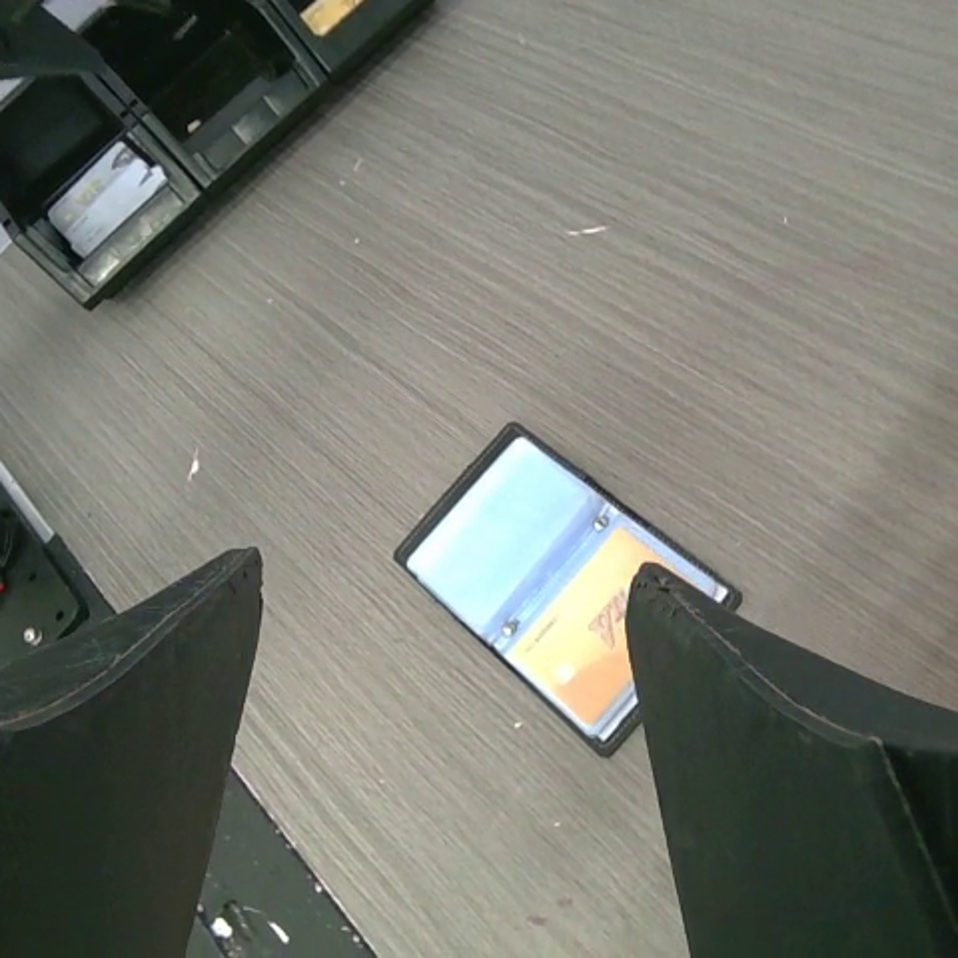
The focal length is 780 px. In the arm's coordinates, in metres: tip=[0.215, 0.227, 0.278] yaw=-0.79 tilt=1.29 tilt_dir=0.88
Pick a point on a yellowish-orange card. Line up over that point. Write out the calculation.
Yellowish-orange card: at (573, 653)
Where the gripper would land: (619, 715)
Gap right in the picture ≈ -0.021 m
Gap up in the picture ≈ 0.030 m
Picture right, in the arm's axes = (cos(yaw), sin(yaw)) = (cos(-0.79), sin(-0.79)) = (0.704, -0.710)
Picture up, in the arm's axes = (-sin(yaw), cos(yaw)) = (0.710, 0.704)
Move = gap right × picture right + gap up × picture up = -0.021 × (0.704, -0.710) + 0.030 × (0.710, 0.704) = (0.007, 0.036) m
New position = tip + move = (0.215, 0.227) + (0.007, 0.036) = (0.222, 0.263) m
Length of the move = √(0.007² + 0.036²) = 0.037 m
Lined up before moving (within 0.02 m)? 0.037 ≥ 0.02, so no
